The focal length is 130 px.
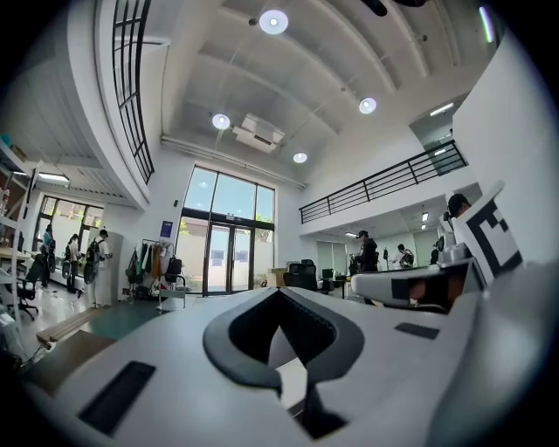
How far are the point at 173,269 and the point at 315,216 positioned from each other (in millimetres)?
5424

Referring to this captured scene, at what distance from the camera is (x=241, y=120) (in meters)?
4.143

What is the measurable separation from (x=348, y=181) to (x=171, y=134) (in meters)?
6.805

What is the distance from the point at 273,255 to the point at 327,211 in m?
2.864

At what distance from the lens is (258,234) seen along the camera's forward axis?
5.245m

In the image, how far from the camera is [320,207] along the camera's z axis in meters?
5.497

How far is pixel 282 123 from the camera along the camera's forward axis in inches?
176.07

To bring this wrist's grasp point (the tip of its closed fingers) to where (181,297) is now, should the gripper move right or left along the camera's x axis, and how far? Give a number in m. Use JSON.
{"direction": "left", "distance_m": 1.872}

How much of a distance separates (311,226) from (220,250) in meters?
3.756

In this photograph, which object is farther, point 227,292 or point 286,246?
point 286,246

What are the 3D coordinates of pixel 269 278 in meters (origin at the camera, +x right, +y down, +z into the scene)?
(-0.312, 1.910, 4.164)

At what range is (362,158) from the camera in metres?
4.094

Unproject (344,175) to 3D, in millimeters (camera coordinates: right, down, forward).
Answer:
(2572, -1833, 4677)

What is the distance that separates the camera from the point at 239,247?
4679 millimetres

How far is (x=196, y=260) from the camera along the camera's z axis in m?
3.721

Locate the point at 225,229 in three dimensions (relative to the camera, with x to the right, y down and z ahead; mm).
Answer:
(-1913, 269, 4547)

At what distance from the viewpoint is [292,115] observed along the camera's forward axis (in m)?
4.165

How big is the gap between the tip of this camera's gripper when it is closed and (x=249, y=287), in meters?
5.068

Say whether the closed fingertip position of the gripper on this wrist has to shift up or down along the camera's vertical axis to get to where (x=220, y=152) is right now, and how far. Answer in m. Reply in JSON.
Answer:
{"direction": "up", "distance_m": 2.572}

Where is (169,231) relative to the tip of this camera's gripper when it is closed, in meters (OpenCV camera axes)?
(-3.153, 0.238, 3.050)

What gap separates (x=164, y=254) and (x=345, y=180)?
20.911ft

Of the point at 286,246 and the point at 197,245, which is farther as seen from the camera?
the point at 286,246

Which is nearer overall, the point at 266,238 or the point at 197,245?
the point at 197,245

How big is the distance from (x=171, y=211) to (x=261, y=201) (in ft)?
11.426

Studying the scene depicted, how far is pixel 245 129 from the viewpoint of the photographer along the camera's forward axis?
12.732ft
